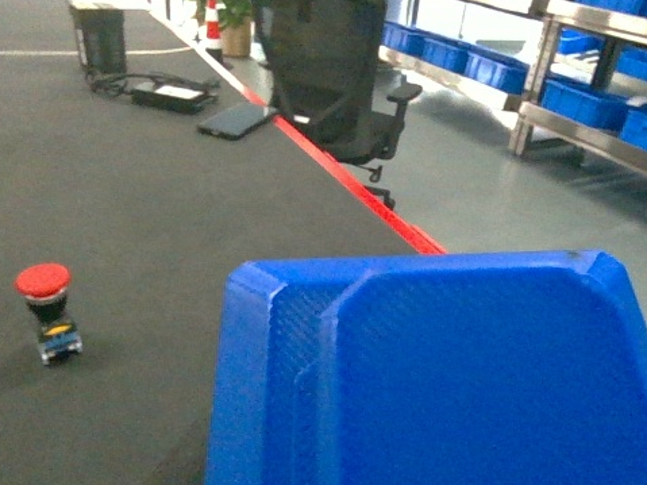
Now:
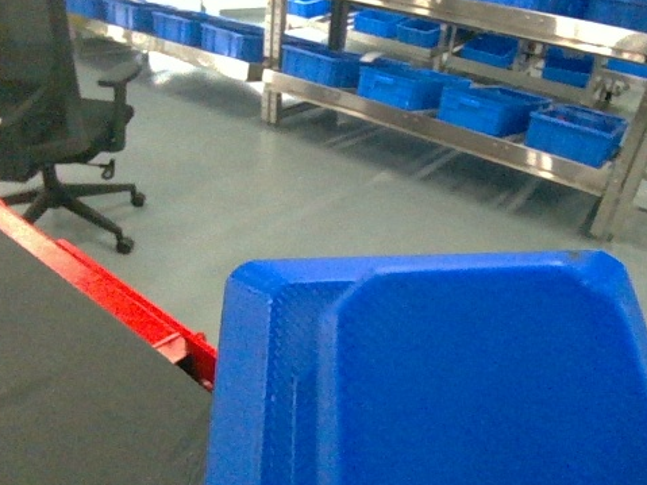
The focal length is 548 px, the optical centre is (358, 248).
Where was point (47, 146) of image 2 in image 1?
[336, 147]
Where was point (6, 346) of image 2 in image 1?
hidden
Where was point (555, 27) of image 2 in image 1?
out of view
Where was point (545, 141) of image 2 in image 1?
out of view
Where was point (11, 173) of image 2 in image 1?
hidden
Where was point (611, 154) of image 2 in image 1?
out of view
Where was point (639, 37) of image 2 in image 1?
out of view
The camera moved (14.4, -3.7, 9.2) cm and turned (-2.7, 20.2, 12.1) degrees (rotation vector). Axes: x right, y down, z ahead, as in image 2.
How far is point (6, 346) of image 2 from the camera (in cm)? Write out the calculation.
Same point in image 1: hidden, so can't triangulate
Depth ≈ 47.4 cm
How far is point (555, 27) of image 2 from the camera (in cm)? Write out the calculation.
Same point in image 1: out of view, so can't triangulate
Depth ≈ 216.4 cm
